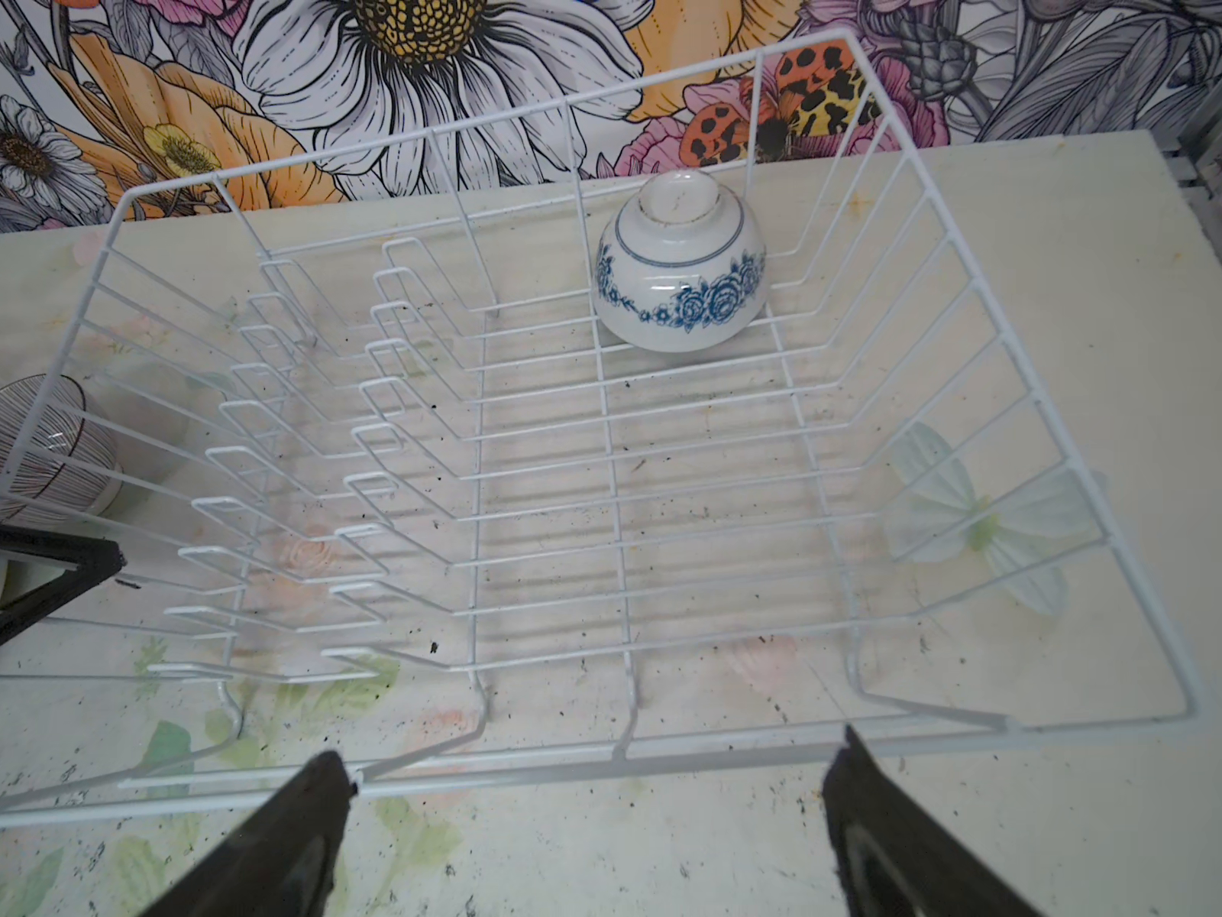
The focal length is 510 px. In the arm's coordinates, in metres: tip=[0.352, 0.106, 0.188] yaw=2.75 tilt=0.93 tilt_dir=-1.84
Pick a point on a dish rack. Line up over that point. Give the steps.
Dish rack: pixel (465, 494)
Going straight down, the gripper lands at: (628, 766)
Offset right in the image ≈ -0.106 m
Offset up in the image ≈ 0.144 m
Image right, in the arm's axes = (cos(yaw), sin(yaw)) = (cos(2.75), sin(2.75)) = (-0.924, 0.382)
Image up, in the arm's axes = (-sin(yaw), cos(yaw)) = (-0.382, -0.924)
Move = offset right · image right + offset up · image up = -0.106 · (-0.924, 0.382) + 0.144 · (-0.382, -0.924) = (0.043, -0.174) m
Target = tip + move = (0.352, 0.106) + (0.043, -0.174) = (0.395, -0.068) m
Length of the move = √(0.043² + (-0.174)²) = 0.179 m
Lined up before the move (within 0.02 m)? 0.179 ≥ 0.02, so no
